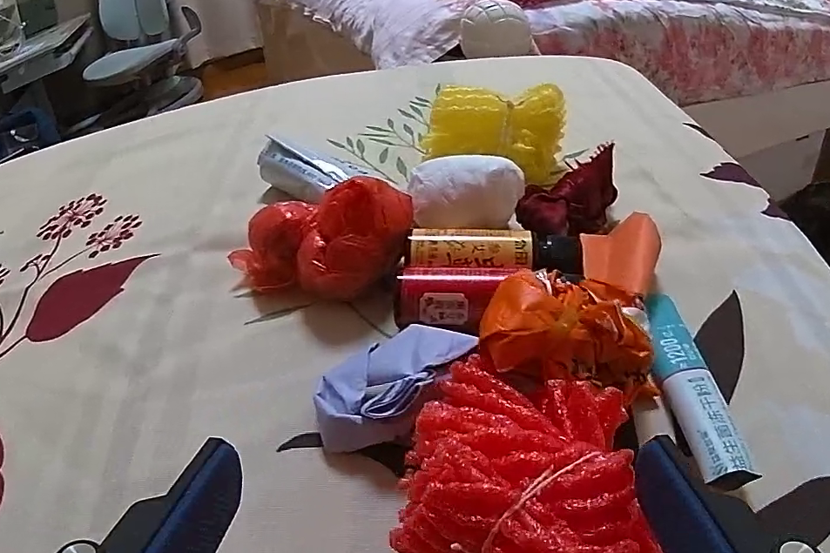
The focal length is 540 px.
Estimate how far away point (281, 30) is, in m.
1.77
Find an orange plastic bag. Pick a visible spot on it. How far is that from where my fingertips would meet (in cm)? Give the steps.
Where the fingertips would meet: pixel (439, 441), depth ≈ 13.1 cm
Orange plastic bag: pixel (560, 331), depth ≈ 14.6 cm
Ahead = object depth - fingertip depth = 14.6 - 13.1 = 1.5 cm
Right of the fingertips ≈ 3.3 cm
Down from the fingertips ≈ -2.7 cm
Straight-line distance = sqrt(ahead^2 + right^2 + down^2) = sqrt(1.5^2 + 3.3^2 + (-2.7)^2) = 4.5 cm
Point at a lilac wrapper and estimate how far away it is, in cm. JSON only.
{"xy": [377, 387], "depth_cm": 16.2}
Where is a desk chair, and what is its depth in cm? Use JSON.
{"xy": [142, 26], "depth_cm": 195.7}
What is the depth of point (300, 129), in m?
0.35
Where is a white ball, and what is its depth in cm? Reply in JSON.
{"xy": [464, 192], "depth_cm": 21.8}
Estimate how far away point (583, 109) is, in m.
0.35
